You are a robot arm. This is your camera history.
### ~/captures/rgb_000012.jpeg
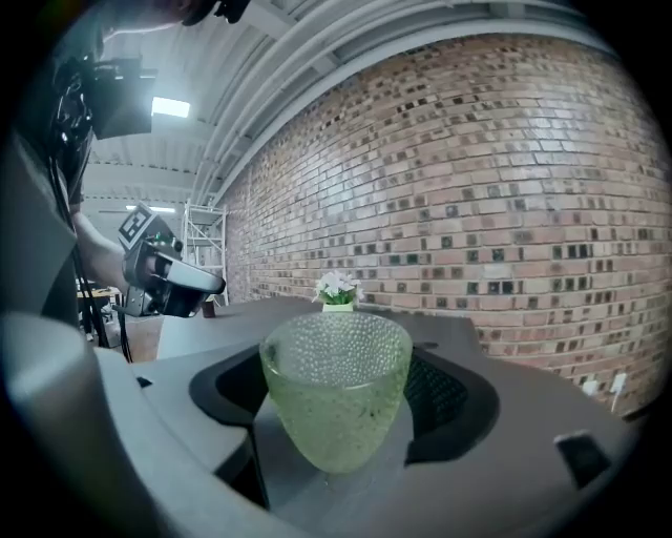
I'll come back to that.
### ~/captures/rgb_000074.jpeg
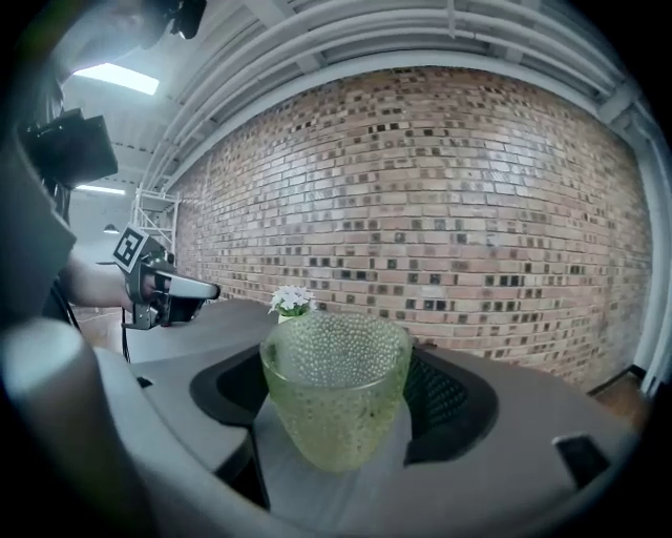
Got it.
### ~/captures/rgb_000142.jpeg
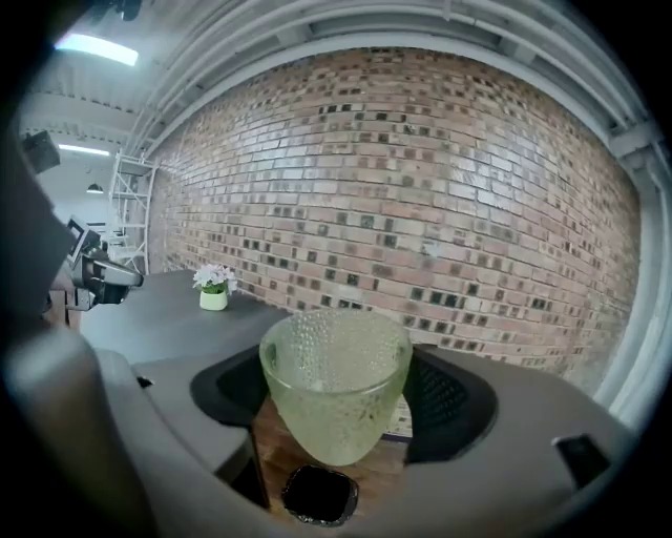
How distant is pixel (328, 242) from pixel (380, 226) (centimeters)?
22.3 cm

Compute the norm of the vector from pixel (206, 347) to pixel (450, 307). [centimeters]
89.4 cm

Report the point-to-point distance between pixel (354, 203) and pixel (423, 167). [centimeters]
31.4 cm

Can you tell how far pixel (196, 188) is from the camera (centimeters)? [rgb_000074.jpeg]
141.1 cm

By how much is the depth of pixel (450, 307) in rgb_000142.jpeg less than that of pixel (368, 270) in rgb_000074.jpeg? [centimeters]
20.4 cm

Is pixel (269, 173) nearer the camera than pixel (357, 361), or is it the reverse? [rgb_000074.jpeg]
pixel (357, 361)

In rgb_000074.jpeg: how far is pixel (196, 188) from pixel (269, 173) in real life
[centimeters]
130.9 cm

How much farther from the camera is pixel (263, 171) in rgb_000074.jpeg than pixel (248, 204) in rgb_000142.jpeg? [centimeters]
20.6 cm

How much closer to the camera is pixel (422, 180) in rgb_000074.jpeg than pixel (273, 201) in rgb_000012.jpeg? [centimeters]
66.1 cm

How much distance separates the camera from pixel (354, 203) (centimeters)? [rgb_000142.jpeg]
61.0 cm

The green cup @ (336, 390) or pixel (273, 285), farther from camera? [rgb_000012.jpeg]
pixel (273, 285)

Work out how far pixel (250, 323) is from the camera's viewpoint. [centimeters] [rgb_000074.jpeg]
69.5 cm

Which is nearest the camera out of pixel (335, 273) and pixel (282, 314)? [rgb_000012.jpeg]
pixel (335, 273)

